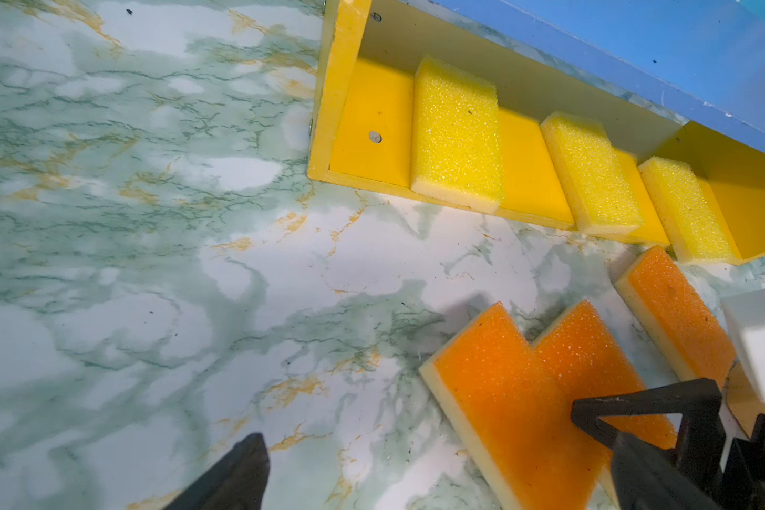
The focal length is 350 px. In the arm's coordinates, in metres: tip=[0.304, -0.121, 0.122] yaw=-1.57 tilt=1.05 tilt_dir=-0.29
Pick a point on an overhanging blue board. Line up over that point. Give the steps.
Overhanging blue board: pixel (622, 22)
Spot straight below the gripper: (339, 457)
Offset right in the picture ≈ 0.099 m
Offset up in the picture ≈ 0.198 m
Picture right, in the arm's axes = (cos(yaw), sin(yaw)) = (cos(-1.57), sin(-1.57)) = (0.001, -1.000)
Picture up, in the arm's axes = (-sin(yaw), cos(yaw)) = (1.000, 0.001)
Move = offset right · picture right + offset up · picture up = 0.099 · (0.001, -1.000) + 0.198 · (1.000, 0.001) = (0.198, -0.099) m
New position = tip + move = (0.304, -0.121) + (0.198, -0.099) = (0.502, -0.220) m
Distance to move = √(0.198² + (-0.099)²) = 0.221 m
Lined up already (within 0.02 m)? 0.221 ≥ 0.02, so no
